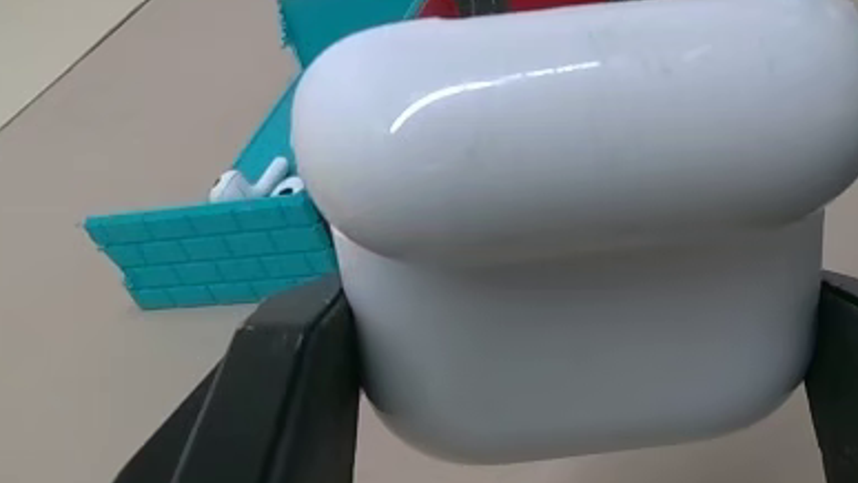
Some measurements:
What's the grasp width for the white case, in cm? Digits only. 4.5
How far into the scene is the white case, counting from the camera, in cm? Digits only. 7.2
